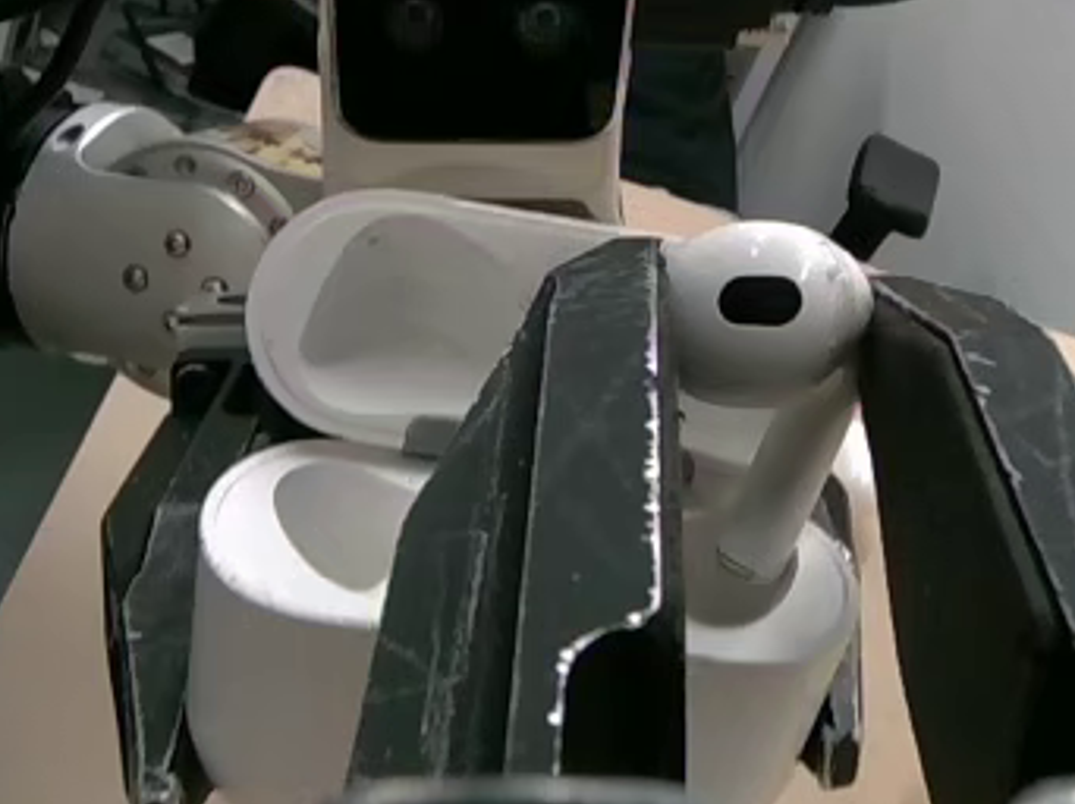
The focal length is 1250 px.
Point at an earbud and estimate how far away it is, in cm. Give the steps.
Pixel: (768, 303)
Edge pixels: (770, 224), (770, 403)
Apparent size = 403 − 224 = 179 px
Physical size ≈ 1.4 cm
Distance = focal length × physical size / apparent size = 1250 × 1.4 / 179 = 9.8 cm
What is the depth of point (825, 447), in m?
0.11
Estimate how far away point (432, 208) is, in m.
0.15
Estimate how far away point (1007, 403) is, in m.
0.07
